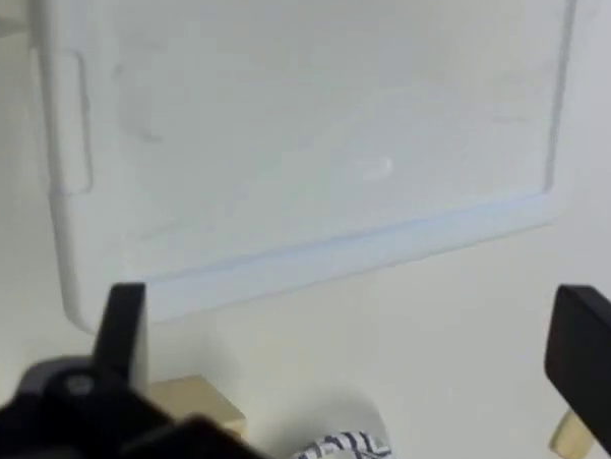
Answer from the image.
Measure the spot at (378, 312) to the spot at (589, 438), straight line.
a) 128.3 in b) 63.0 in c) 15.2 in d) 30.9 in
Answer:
c) 15.2 in
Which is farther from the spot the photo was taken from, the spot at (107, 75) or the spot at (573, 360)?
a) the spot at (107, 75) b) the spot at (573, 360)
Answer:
a) the spot at (107, 75)
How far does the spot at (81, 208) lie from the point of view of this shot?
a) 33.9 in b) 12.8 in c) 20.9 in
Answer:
b) 12.8 in
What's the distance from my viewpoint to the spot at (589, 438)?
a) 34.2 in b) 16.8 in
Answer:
a) 34.2 in
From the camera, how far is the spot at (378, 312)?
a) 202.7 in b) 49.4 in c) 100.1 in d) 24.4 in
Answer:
d) 24.4 in
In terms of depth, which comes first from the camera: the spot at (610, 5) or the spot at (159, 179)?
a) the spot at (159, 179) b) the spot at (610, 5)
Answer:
a) the spot at (159, 179)
